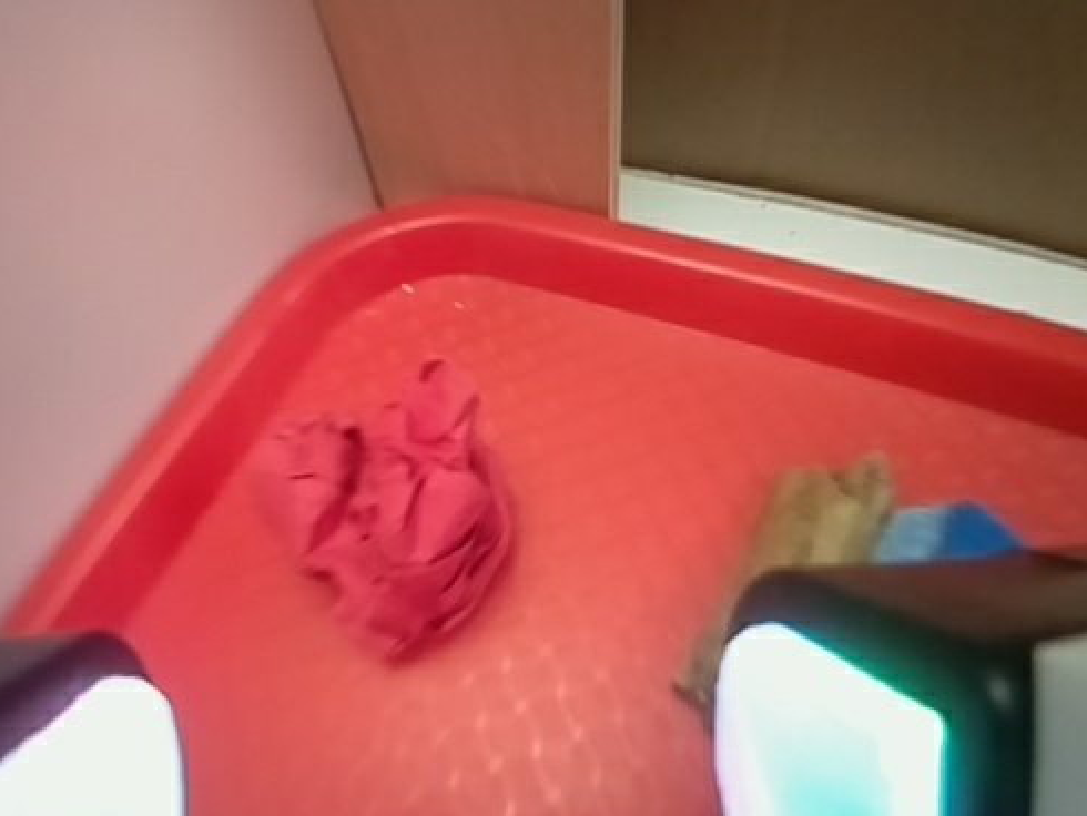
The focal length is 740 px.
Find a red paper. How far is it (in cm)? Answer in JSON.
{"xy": [389, 504], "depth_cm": 14.0}
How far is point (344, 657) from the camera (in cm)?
16.0
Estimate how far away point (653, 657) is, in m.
0.149
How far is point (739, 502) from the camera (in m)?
0.165
